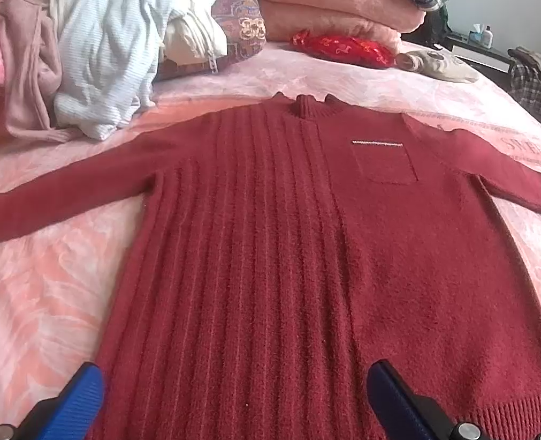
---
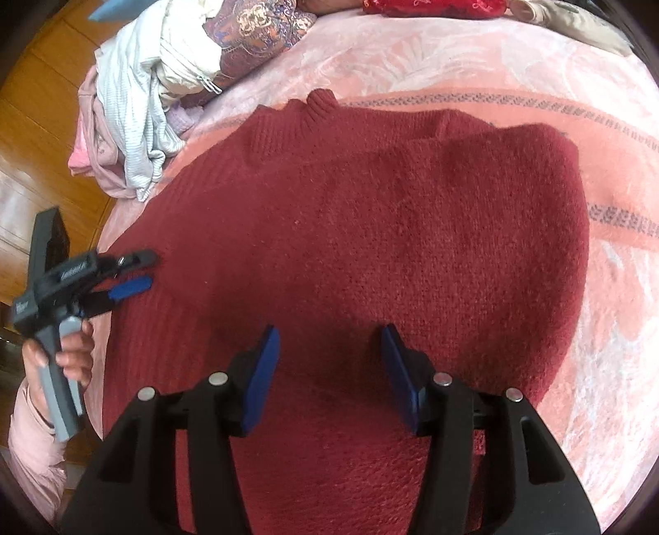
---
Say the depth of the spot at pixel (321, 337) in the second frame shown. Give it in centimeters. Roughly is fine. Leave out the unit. 14
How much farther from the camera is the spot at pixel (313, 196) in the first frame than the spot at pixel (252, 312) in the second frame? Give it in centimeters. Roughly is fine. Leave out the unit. 23
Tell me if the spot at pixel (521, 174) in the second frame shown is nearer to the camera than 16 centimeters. Yep
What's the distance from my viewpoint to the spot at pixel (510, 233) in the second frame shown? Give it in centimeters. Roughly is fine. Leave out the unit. 10
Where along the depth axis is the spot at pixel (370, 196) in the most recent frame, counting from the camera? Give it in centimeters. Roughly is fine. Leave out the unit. 15
